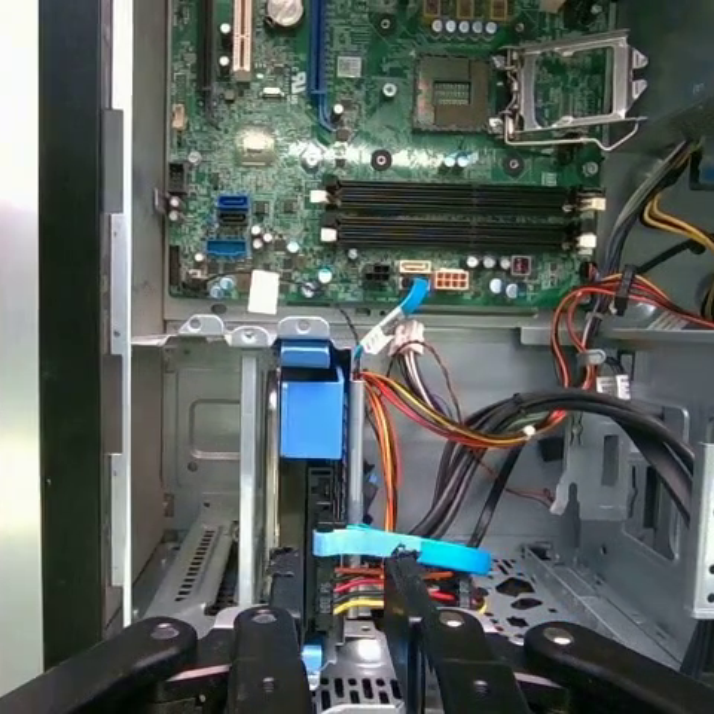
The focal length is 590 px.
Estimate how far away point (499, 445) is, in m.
0.296
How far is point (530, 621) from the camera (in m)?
0.279
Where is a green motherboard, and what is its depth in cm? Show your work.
Pixel: (342, 162)
Edges: (168, 153), (601, 153)
Size in pixels = 601 − 168 = 433 px
True size ≈ 24.5 cm
Depth = focal length × true size ÷ size in pixels = 590 × 24.5 ÷ 433 = 33.4 cm
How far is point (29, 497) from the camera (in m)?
0.365
